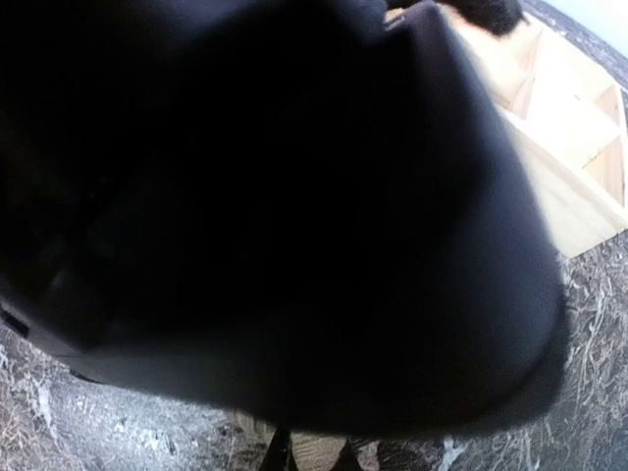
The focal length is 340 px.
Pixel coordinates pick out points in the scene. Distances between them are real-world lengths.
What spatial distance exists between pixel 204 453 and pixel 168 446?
0.053ft

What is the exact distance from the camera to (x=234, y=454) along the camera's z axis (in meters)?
0.116

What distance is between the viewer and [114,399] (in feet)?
0.383

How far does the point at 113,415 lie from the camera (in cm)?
11.5

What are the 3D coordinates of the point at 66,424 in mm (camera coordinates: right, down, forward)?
(-111, 87, 112)

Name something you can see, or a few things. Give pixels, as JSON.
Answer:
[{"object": "tan-brown sock", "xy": [316, 451]}]

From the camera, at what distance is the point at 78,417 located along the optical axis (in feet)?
0.372

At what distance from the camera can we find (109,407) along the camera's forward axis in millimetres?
116

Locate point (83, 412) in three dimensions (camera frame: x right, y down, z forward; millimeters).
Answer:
(-99, 79, 114)

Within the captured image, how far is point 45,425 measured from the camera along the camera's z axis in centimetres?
11.1

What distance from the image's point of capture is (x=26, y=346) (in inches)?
4.59

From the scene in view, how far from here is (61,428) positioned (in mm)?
112
